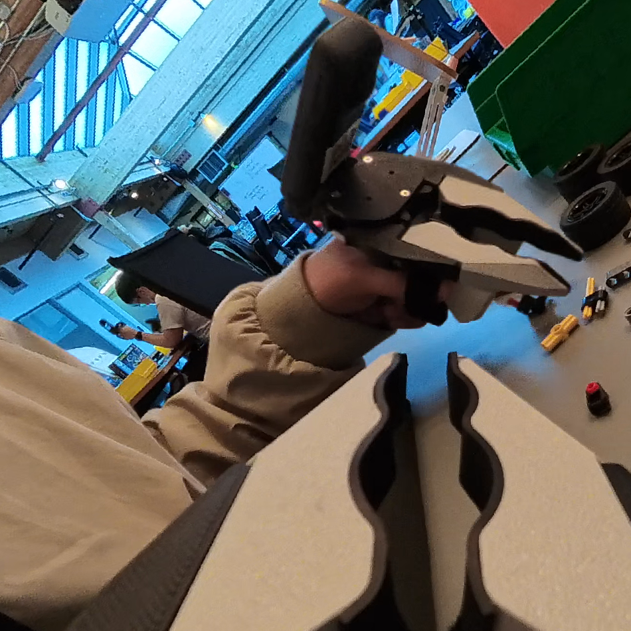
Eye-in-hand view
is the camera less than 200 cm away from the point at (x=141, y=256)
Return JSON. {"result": true}
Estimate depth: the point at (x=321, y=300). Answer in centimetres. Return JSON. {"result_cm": 38.6}
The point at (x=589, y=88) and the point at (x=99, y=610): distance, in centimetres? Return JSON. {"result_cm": 49.4}
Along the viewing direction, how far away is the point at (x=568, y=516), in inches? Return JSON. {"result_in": 2.9}
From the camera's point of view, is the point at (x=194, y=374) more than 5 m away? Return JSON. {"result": false}
